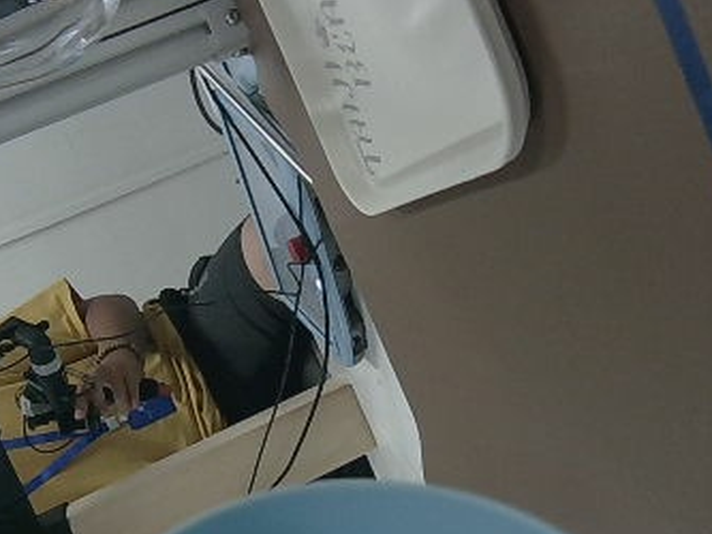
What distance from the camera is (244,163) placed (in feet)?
3.805

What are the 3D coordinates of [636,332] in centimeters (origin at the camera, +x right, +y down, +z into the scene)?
(9.9, 2.4, 36.1)

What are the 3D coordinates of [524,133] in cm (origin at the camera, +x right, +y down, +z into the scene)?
(5.9, -4.7, 36.1)

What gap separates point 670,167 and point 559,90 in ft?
0.181

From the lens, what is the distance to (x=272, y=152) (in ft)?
3.375

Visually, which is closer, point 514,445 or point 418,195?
point 418,195

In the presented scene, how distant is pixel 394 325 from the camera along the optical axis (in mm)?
624

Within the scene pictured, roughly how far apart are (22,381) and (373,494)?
1212mm

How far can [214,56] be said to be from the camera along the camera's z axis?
640 mm

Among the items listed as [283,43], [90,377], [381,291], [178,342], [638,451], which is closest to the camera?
[638,451]

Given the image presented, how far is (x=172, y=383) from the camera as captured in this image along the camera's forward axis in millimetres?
1623

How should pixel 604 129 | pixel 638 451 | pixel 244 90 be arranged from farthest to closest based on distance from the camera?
pixel 244 90, pixel 638 451, pixel 604 129

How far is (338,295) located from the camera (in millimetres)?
1049

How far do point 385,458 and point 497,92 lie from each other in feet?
3.114

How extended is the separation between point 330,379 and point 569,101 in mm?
1020

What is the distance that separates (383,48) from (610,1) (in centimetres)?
17.0

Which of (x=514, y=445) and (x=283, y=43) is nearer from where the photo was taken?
(x=514, y=445)

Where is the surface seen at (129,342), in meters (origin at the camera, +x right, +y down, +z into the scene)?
(-0.381, 0.127, 1.649)

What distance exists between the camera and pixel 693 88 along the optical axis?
0.926 feet

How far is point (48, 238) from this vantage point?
2.448 metres

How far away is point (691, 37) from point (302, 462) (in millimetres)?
1030

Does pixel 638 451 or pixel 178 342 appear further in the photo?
pixel 178 342

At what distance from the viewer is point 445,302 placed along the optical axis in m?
0.525
